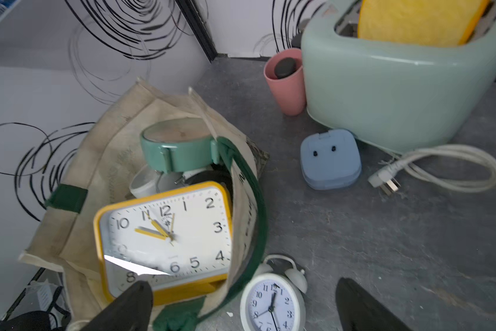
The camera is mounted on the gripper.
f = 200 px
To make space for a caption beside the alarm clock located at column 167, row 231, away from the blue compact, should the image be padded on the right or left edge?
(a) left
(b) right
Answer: (a) left
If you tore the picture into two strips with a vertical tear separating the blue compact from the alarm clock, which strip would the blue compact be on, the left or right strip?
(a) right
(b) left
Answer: (a) right
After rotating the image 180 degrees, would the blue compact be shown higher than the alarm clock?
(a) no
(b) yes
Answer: (a) no
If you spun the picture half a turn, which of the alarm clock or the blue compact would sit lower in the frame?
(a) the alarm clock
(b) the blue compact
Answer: (b) the blue compact
